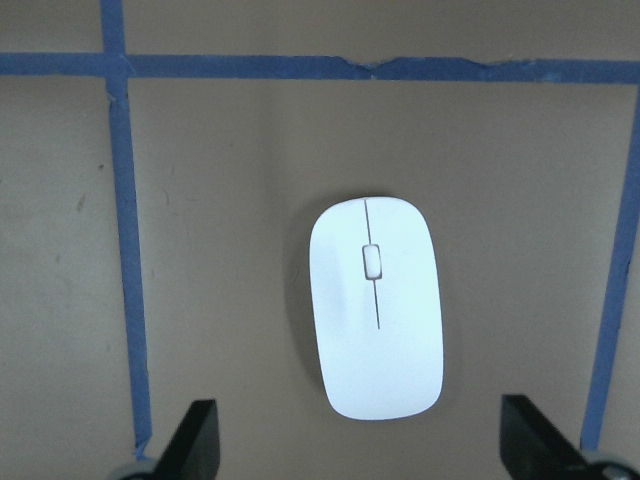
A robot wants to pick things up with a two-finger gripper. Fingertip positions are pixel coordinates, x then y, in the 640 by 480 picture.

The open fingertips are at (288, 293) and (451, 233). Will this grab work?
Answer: Yes

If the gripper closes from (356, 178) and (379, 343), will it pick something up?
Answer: No

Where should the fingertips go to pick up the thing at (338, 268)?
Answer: [[294, 317], [457, 301]]

